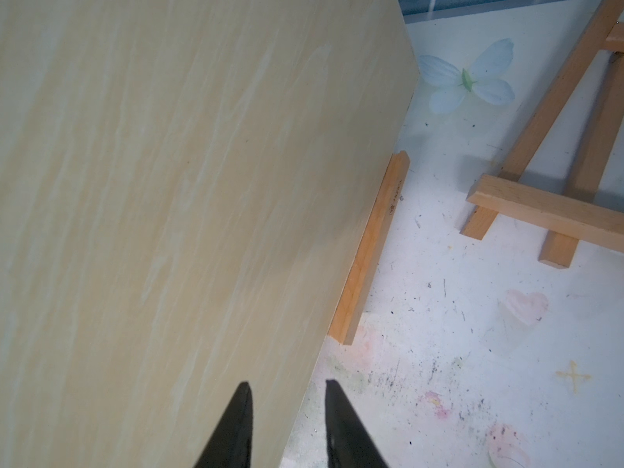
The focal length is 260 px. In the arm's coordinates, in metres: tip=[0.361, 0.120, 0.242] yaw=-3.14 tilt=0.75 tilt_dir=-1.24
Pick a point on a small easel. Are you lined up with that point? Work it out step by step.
Small easel: pixel (568, 213)
Spot straight below the gripper: (334, 340)
Offset right in the picture ≈ 0.211 m
Offset up in the picture ≈ 0.110 m
Picture right, in the arm's axes = (cos(yaw), sin(yaw)) = (cos(-3.14), sin(-3.14)) = (-1.000, -0.002)
Picture up, in the arm's axes = (-sin(yaw), cos(yaw)) = (0.002, -1.000)
Move = offset right * picture right + offset up * picture up = 0.211 * (-1.000, -0.002) + 0.110 * (0.002, -1.000) = (-0.211, -0.110) m
Goal = tip + move = (0.361, 0.120) + (-0.211, -0.110) = (0.150, 0.010) m
Distance to move = sqrt((-0.211)^2 + (-0.110)^2) = 0.238 m
Lined up (within 0.02 m)? 0.238 >= 0.02, so no
